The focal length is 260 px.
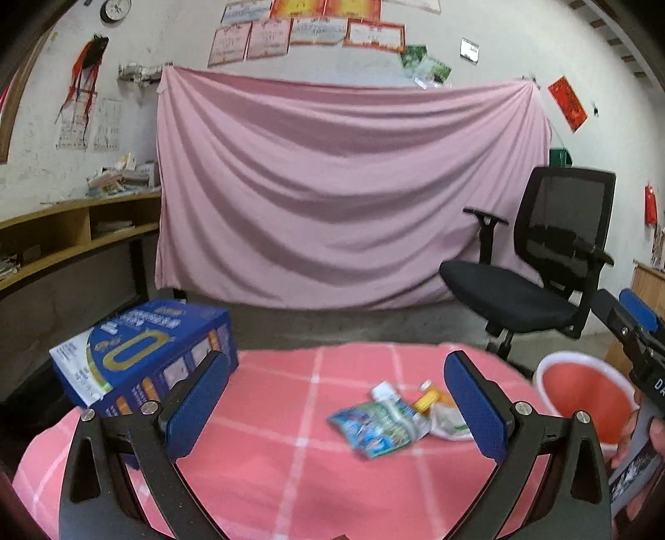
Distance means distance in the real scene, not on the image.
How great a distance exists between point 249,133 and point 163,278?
28.12 inches

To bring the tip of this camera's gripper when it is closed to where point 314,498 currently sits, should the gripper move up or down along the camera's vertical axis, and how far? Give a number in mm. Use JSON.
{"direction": "down", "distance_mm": 124}

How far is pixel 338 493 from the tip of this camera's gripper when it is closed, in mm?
124

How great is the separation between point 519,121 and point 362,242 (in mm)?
1032

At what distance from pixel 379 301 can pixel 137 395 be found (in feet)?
3.253

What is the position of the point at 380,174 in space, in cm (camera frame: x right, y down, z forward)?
(18.4, -41.7, 93.3)

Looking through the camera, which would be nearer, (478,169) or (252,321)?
(478,169)

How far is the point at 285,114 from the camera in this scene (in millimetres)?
842

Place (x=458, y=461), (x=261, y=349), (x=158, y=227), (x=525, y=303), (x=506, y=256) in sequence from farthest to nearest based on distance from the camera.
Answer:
(x=261, y=349) > (x=506, y=256) > (x=158, y=227) > (x=525, y=303) > (x=458, y=461)

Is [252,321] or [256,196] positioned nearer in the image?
[256,196]

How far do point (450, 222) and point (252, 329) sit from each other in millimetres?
1056

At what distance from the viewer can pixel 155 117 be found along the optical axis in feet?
2.780

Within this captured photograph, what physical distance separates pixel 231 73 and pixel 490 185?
1.240 meters

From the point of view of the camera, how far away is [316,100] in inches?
32.90

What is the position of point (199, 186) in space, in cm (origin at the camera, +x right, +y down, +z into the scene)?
(-55.5, -39.0, 89.8)

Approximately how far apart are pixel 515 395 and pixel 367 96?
3.515ft

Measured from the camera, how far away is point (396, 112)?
0.847m

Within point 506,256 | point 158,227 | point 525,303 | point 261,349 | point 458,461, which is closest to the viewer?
point 458,461

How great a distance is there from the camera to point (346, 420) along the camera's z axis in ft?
0.689

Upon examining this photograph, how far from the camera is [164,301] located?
0.282 metres

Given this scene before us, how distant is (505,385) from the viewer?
0.273 meters

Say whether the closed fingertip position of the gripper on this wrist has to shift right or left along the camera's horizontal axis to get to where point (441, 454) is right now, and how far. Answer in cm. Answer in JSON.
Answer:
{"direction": "right", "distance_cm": 9.9}

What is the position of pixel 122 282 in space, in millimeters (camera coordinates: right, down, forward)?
(-1110, 11, 1004)

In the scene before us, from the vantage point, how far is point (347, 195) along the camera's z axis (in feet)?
3.092

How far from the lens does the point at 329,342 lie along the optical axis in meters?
1.236

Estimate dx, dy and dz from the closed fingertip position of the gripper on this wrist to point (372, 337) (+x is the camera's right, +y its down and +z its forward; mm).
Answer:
(189, 243, 1095)
